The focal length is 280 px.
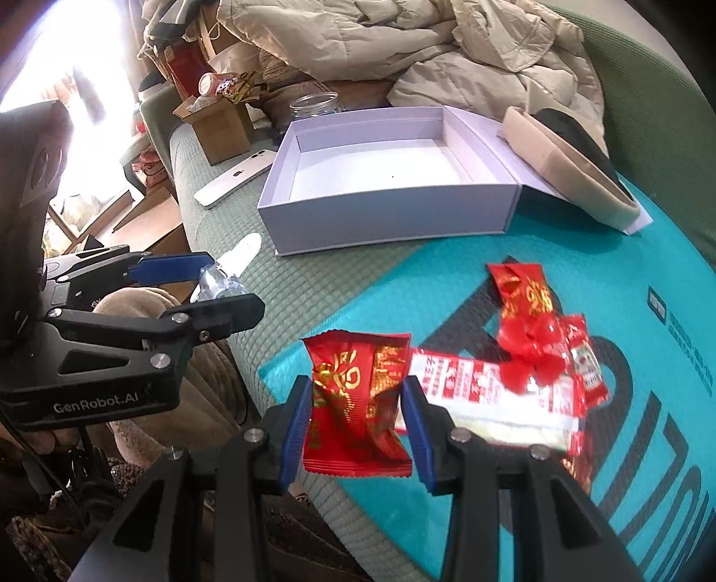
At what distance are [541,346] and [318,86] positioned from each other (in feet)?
1.658

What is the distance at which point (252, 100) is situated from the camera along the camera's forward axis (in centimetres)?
33.6

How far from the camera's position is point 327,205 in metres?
0.205

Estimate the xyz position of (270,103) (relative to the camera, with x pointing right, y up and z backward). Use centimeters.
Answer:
(-16.1, 39.6, -39.9)

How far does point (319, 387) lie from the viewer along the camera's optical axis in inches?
4.65

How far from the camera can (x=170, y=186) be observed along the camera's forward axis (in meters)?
0.981

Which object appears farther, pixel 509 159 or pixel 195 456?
pixel 509 159

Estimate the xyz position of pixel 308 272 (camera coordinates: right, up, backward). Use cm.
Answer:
(-4.1, 3.3, -23.8)

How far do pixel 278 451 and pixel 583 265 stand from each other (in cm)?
29.4

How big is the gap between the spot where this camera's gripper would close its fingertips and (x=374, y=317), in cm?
8.3

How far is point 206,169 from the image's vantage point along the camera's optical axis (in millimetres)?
410

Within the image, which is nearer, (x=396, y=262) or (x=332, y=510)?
(x=332, y=510)

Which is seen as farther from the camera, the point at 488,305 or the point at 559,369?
the point at 488,305

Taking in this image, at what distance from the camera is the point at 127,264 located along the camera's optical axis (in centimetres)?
12.1

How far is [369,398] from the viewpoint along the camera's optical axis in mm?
109

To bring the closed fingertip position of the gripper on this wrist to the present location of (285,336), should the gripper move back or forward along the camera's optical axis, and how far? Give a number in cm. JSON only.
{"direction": "forward", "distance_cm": 8.1}

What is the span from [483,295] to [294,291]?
157 millimetres

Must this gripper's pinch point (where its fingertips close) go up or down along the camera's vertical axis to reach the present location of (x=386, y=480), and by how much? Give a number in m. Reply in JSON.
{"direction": "down", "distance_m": 0.066}

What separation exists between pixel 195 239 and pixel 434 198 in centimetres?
30.0

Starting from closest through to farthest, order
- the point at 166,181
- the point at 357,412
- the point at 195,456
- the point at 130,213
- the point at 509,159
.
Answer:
the point at 195,456, the point at 357,412, the point at 509,159, the point at 130,213, the point at 166,181

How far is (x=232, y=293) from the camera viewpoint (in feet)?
0.434

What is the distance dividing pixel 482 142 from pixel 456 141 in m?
0.081

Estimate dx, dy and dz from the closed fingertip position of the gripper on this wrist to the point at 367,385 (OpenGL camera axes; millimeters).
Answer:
(4, 5, 16)

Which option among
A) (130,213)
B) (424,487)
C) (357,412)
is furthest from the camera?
(130,213)

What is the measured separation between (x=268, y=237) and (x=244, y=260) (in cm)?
3.6

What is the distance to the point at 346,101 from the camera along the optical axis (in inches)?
14.83

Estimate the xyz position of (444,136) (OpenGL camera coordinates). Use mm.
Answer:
(130, 253, -329)
